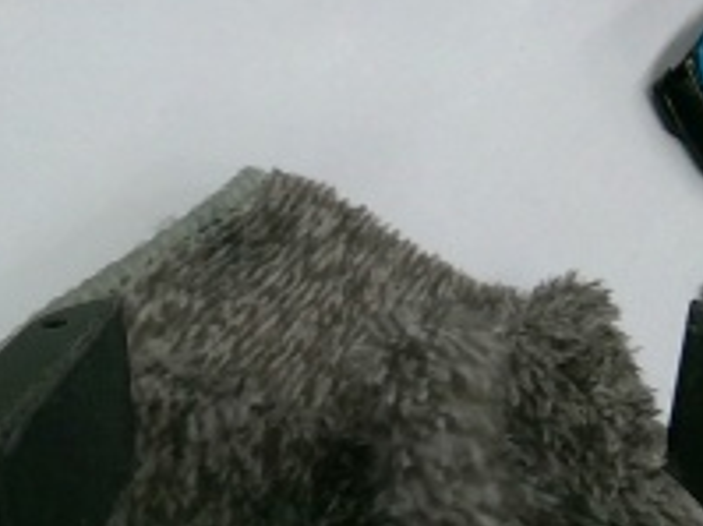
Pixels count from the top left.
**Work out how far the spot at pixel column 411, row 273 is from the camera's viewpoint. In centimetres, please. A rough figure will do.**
17 centimetres

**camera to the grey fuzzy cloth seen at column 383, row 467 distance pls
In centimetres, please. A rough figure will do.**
10 centimetres

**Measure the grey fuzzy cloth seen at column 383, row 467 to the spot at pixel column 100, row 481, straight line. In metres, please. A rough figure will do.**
0.04 metres

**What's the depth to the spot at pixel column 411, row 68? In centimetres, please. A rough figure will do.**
22 centimetres

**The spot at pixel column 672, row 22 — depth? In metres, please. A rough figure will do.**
0.25 metres

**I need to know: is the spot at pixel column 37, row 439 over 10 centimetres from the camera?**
no

